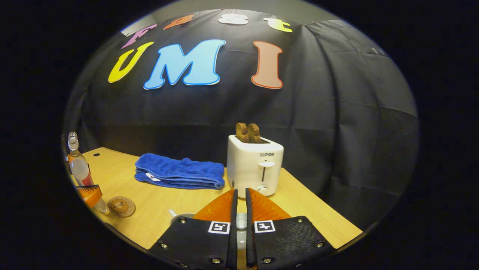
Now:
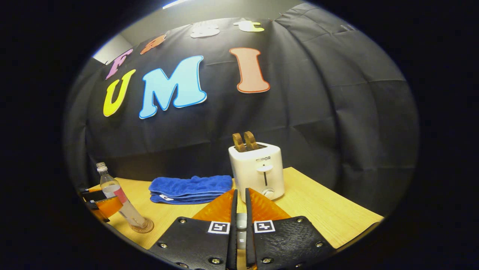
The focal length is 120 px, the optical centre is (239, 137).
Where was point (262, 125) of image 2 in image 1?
[265, 120]
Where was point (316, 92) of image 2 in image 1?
[326, 102]
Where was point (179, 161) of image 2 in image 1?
[172, 141]
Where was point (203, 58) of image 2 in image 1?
[225, 43]
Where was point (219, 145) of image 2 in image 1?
[219, 131]
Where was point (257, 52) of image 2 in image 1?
[279, 50]
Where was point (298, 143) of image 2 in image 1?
[295, 145]
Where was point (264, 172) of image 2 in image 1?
[264, 168]
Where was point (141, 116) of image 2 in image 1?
[146, 86]
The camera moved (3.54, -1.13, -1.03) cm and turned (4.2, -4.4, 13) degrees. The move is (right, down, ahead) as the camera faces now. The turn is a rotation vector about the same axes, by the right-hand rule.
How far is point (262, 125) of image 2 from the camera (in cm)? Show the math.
Same point in image 1: (265, 120)
Lens distortion: small
Corrected for the turn = (265, 120) rotated by (-4.2, 4.4, -13) degrees = (271, 122)
Disparity in x = 271 − 262 = 9 px, too small to triangulate
Depth by eye ≈ 50.7 cm
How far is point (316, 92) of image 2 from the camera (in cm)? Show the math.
Same point in image 1: (326, 102)
Lens distortion: too large to triangulate
Depth by eye ≈ 41.6 cm
